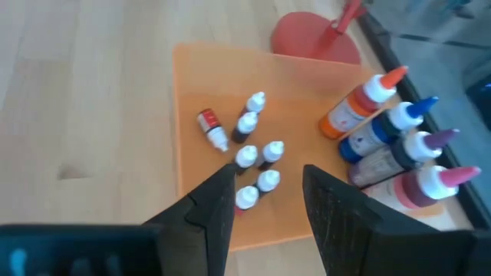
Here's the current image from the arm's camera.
Operator: If we only count the gripper's forward direction, how far is the dark food coloring bottle at (248, 121) from the fingertips? Use millimetres. A rough figure will do.
Robot: About 144 millimetres, forward only.
Operator: If we only count the gripper's forward direction, how far is the orange-capped food coloring bottle at (362, 103) from the fingertips? Use millimetres. A rough figure will do.
Robot: About 180 millimetres, forward only.
Operator: If we only count the gripper's forward direction, how far is the orange tray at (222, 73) from the fingertips? Use millimetres. A rough figure will do.
Robot: About 187 millimetres, forward only.
Operator: Lateral shift needed to align the end effector with the orange-capped food coloring bottle at (362, 103)? Use millimetres. A rough figure will do.
Robot: I'd say 120 millimetres to the right.
Operator: How far to the side of the end effector does the dark food coloring bottle at (248, 121) lie? Use millimetres. A rough figure will do.
Robot: 9 millimetres to the left or so.
Operator: Does the ray from the fingers go within 25 millimetres of the orange tray?
Robot: No
